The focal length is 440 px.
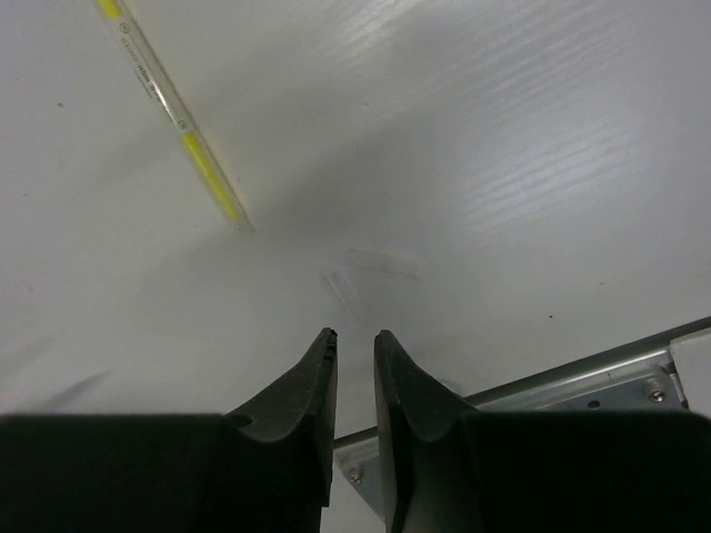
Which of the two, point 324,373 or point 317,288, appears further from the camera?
point 317,288

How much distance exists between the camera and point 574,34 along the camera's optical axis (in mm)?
159

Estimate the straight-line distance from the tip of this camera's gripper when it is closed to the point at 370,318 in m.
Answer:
0.081

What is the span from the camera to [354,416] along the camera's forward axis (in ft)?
0.873

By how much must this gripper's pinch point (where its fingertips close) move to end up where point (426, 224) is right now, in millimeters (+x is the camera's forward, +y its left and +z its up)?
(52, -32, 44)

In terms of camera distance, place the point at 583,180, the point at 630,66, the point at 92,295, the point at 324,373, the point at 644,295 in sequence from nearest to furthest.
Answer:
1. the point at 324,373
2. the point at 630,66
3. the point at 583,180
4. the point at 644,295
5. the point at 92,295

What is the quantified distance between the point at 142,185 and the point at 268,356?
112 mm

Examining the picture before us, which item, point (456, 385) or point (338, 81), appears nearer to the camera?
point (338, 81)

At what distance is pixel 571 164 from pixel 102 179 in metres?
0.214

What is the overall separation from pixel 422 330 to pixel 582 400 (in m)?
0.092

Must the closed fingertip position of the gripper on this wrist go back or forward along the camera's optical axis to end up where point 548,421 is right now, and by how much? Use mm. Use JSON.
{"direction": "back", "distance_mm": 115}

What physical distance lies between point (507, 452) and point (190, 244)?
0.214 meters

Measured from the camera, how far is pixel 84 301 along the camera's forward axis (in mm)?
247

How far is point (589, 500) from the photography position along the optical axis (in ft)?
0.099

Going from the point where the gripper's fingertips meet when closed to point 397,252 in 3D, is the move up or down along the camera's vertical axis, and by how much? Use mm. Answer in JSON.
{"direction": "up", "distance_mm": 31}

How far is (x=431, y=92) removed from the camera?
17.4 centimetres

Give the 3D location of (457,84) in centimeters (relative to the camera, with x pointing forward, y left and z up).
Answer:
(17.1, -3.8, 7.3)

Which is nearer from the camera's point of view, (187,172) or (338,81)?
(338,81)

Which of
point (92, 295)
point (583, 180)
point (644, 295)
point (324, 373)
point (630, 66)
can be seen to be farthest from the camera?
point (92, 295)

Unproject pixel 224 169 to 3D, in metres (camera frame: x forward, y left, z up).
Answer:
(0.199, 0.062, 0.046)

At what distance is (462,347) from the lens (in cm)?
23.2

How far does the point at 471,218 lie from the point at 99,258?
193mm

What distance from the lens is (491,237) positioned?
0.200 metres

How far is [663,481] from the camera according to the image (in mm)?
31

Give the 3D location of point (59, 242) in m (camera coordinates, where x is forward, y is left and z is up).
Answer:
(0.230, 0.160, 0.014)

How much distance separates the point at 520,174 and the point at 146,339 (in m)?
0.222

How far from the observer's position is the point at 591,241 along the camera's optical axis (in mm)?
196
